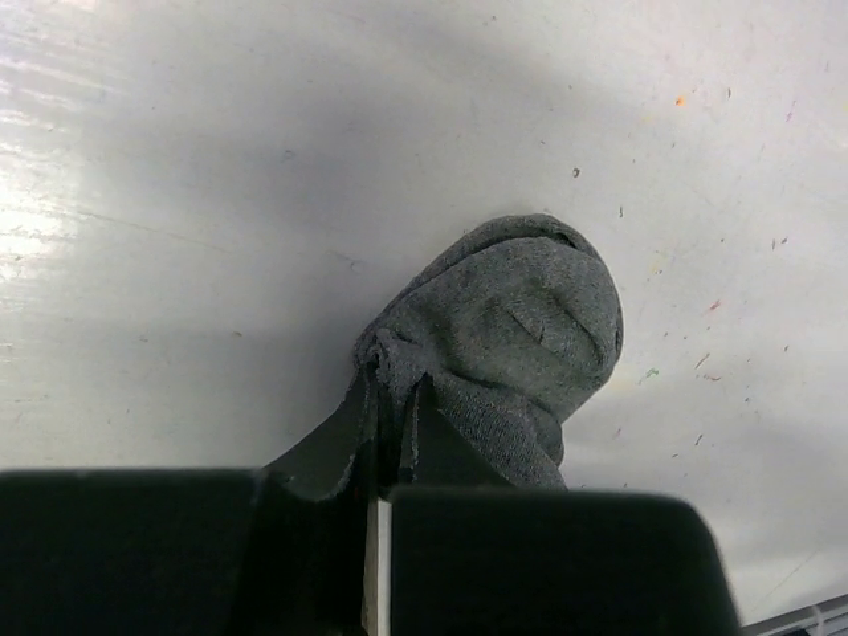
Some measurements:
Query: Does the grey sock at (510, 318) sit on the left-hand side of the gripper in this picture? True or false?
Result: False.
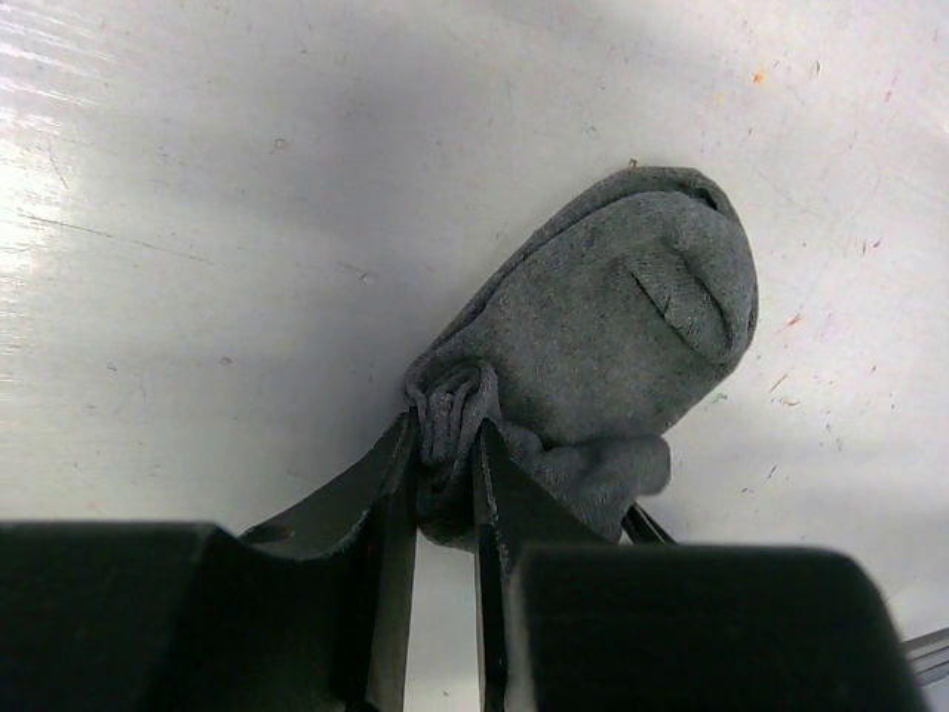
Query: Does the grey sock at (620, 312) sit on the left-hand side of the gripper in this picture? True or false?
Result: False.
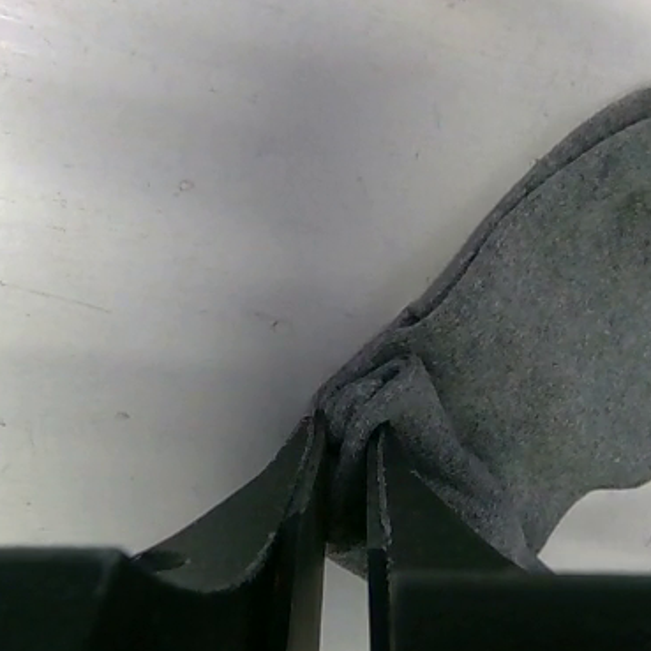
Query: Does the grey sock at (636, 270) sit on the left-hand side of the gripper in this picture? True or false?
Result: False.
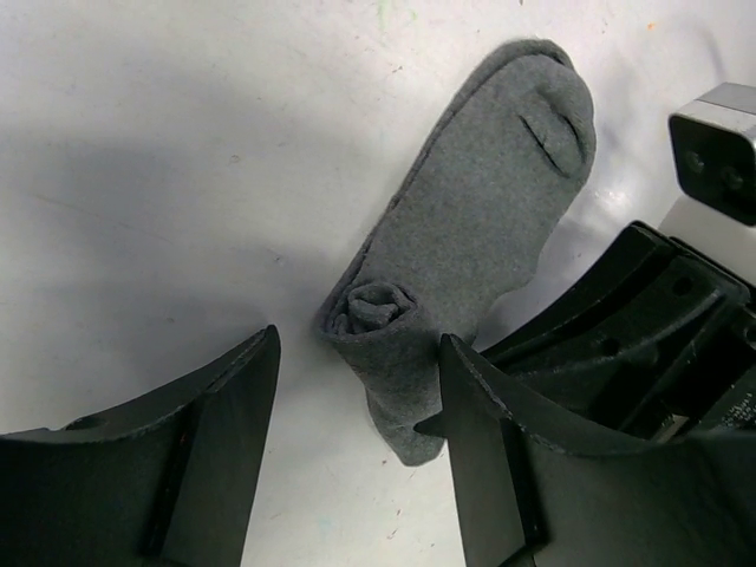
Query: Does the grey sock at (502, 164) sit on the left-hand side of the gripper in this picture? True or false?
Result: False.
